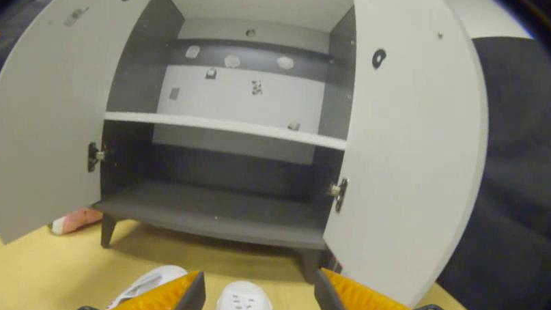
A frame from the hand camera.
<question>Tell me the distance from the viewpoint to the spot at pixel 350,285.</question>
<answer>10.8 centimeters.</answer>
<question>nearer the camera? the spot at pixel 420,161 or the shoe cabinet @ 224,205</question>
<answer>The spot at pixel 420,161.</answer>
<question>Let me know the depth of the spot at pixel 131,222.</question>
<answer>47.4 centimeters.</answer>
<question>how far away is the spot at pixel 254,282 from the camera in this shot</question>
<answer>34.5 centimeters.</answer>
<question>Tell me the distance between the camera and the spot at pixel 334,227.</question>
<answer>33.3 centimeters.</answer>
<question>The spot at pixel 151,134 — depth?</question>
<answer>55.9 centimeters.</answer>
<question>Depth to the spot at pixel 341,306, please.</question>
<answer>8.5 centimeters.</answer>
